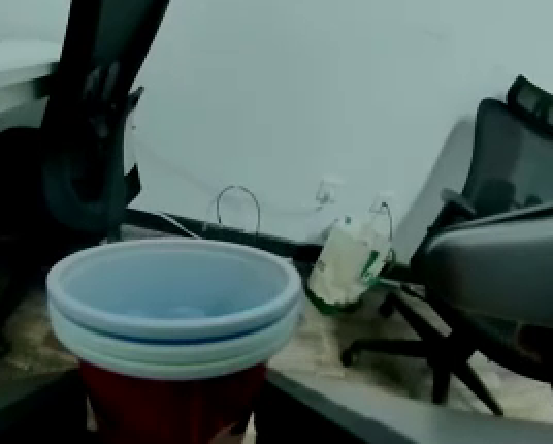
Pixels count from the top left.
<question>How far does the camera sit from pixel (x=395, y=19)?</question>
<answer>around 104.4 cm</answer>
<question>How far are pixel (x=417, y=385) and pixel (x=149, y=350) from each other?</question>
<answer>around 132.2 cm</answer>
<question>Give the depth of pixel (x=417, y=385) relative to the camera.</question>
<answer>around 111.6 cm</answer>
<question>depth from camera for pixel (x=135, y=387)</question>
<answer>around 7.3 cm</answer>
<question>What's the range from the camera to pixel (x=221, y=356)?</question>
<answer>around 7.7 cm</answer>
<question>Tell me the distance from the camera to pixel (x=149, y=350).</question>
<answer>around 6.8 cm</answer>
<question>how far away is pixel (x=298, y=170) from the camera in this shot</question>
<answer>around 129.4 cm</answer>
